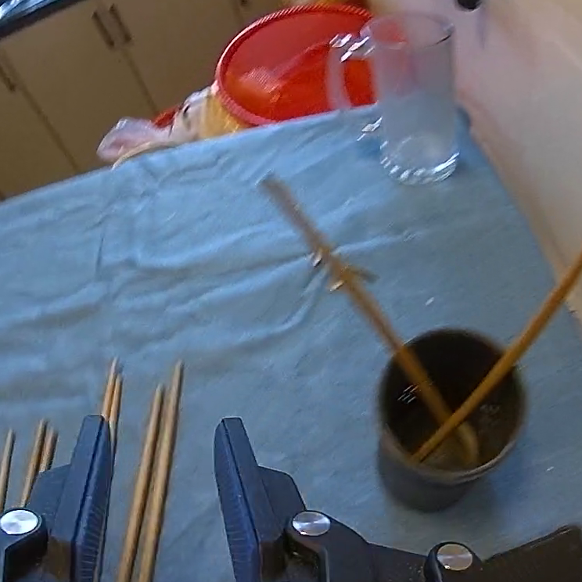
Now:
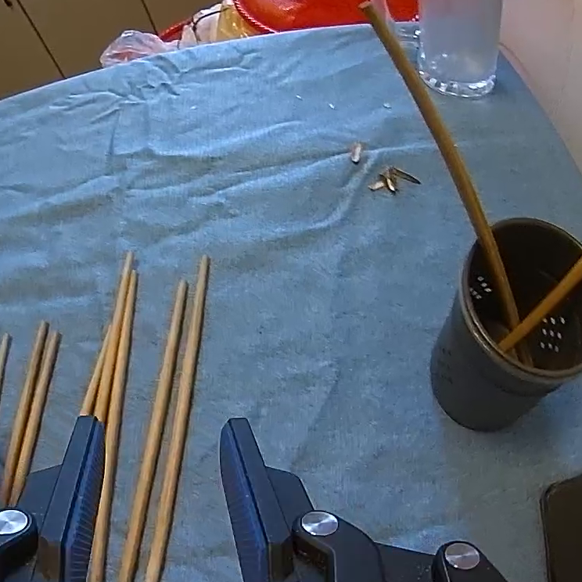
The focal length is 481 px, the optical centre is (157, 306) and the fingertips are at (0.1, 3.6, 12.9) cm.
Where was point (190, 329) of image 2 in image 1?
[166, 427]
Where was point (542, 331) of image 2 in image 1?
[480, 418]
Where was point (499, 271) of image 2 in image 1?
[422, 381]
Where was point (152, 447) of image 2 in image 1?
[133, 530]
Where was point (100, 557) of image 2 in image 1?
out of view
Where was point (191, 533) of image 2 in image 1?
out of view
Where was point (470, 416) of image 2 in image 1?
[412, 500]
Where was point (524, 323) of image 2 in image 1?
[449, 421]
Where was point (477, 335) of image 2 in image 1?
[394, 448]
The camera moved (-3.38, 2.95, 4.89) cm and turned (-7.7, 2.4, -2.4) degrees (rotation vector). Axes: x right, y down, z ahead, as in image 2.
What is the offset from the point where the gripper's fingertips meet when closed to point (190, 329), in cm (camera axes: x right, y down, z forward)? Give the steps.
In image 1: (166, 427)
Lens distortion: small
With the camera's turn undone = (166, 427) rotated by (7.7, -2.4, 2.4) degrees = (142, 360)
Parallax in x = 142 - 190 = -48 px
Pixels from centre = 142 - 157 = -15 px
Depth = (focal length * move right - pixels from centre * move ahead) / parallax = (481 * (-3.38) - (-15) * 4.89) / (-48) = (-1625.78 - (-73.35)) / (-48) = -1552.43 / (-48) = 32.3 cm
Right of the camera = (x - centre x) * depth / focal length = (190 - 157) * 32.3 / 481 = 2.2 cm
Down from the camera = (y - centre y) * depth / focal length = (329 - 306) * 32.3 / 481 = 1.5 cm
From the fingertips = (right, down, depth) - fingertips = (2.2, 1.5, 32.3) - (0.1, 3.6, 12.9) = (2.1, -2.1, 19.4) cm
If I closed now, would that point be between the fingertips? no
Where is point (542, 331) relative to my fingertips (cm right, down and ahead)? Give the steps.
In image 1: (480, 418)
Lens distortion: too large to triangulate
Estimated depth ≈ 20.8 cm
Right of the camera ≈ 21.9 cm
Down from the camera ≈ 1.4 cm
From the fingertips = (right, down, depth) - fingertips = (21.9, 1.4, 20.8) - (0.1, 3.6, 12.9) = (21.8, -2.2, 7.9) cm
If I closed now, would that point be between the fingertips? no
